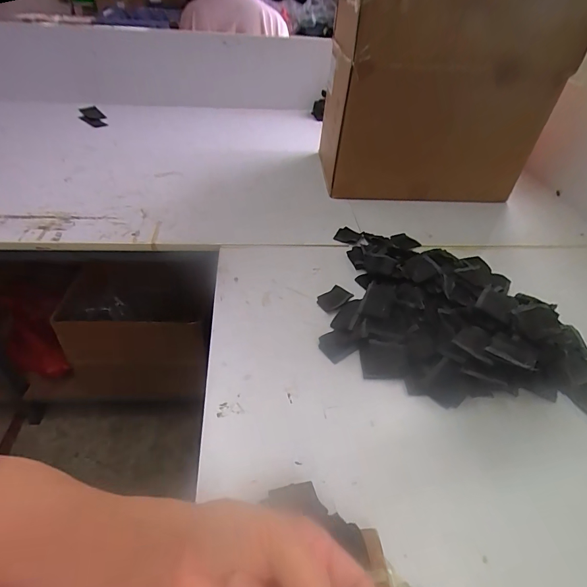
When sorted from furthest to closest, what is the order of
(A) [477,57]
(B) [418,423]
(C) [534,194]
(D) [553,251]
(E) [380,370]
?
(C) [534,194] → (D) [553,251] → (A) [477,57] → (E) [380,370] → (B) [418,423]

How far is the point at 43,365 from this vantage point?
1.107 meters

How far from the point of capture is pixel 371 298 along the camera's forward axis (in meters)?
0.568

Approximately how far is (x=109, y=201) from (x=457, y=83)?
0.830m

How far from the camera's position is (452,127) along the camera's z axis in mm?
838

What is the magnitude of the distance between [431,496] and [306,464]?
140 mm

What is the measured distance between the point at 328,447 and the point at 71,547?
295 millimetres

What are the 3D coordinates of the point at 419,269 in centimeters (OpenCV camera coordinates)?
(20.9, -4.1, 62.2)

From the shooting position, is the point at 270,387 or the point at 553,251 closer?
the point at 270,387

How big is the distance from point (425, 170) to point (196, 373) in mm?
862

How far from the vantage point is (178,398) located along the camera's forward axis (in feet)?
3.945

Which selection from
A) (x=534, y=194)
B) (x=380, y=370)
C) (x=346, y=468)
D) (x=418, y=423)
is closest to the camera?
(x=346, y=468)

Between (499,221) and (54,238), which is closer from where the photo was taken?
(54,238)

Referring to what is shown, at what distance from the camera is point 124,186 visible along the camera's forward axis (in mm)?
906

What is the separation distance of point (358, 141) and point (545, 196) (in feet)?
1.818

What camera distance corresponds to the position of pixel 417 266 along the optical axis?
0.627 metres

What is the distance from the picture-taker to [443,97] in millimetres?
785

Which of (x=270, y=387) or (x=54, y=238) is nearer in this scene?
(x=270, y=387)

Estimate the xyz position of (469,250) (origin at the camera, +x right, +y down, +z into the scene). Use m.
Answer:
(0.371, -0.094, 0.790)

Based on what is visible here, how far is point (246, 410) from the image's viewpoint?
487 millimetres

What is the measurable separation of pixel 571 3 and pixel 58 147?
1.288 metres

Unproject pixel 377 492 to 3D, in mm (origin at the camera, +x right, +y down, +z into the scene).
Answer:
(92, 218, 427)

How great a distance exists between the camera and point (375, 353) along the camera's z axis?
552 mm
